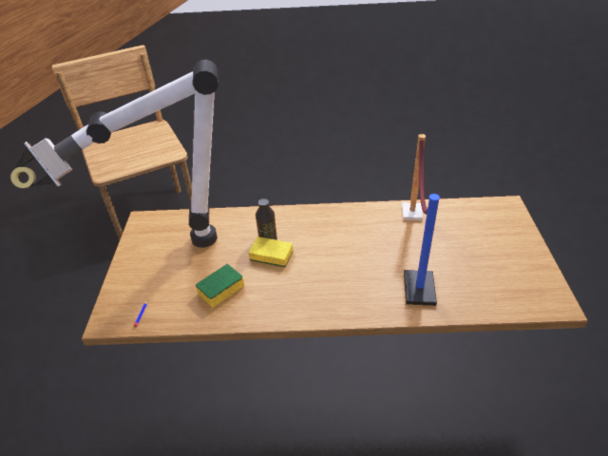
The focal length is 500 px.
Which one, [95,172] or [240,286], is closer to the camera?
[240,286]

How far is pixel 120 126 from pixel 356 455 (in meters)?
1.31

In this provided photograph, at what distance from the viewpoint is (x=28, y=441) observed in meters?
1.81

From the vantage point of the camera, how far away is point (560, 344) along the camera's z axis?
6.625 feet

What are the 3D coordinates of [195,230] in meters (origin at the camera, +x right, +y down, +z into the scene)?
(-0.318, 0.007, 1.460)

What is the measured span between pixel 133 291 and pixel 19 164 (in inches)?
17.28

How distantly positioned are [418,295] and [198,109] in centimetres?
73.5

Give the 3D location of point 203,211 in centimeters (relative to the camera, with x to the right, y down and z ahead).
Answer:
(-28.8, -4.8, 143.5)

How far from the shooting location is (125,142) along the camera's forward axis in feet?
8.07

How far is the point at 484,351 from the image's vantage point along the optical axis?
6.589 ft

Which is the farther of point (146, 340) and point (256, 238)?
point (256, 238)

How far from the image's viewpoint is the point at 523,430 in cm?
176.0

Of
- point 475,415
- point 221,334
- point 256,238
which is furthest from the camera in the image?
point 475,415

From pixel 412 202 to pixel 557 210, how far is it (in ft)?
4.87

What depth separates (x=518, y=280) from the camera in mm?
1352

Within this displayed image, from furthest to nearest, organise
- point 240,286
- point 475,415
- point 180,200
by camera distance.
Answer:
point 180,200
point 475,415
point 240,286

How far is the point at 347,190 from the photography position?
9.334ft

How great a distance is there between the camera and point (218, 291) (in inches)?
51.93

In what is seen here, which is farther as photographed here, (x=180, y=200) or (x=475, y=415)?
(x=180, y=200)

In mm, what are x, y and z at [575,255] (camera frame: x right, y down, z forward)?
(1297, 130, 2388)

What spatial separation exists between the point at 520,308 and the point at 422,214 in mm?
414

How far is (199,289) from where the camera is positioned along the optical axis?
1328mm

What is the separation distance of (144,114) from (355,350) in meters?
1.26
